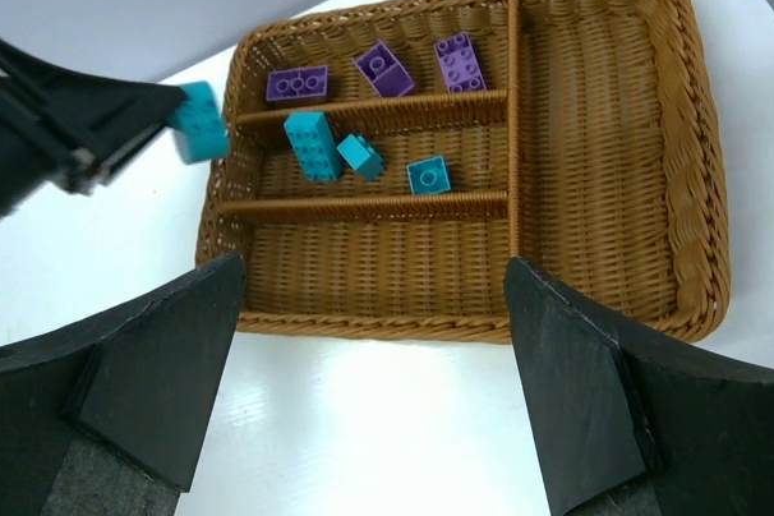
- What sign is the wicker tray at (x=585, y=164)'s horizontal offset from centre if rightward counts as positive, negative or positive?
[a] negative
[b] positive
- b
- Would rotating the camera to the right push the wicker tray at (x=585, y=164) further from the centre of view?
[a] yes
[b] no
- b
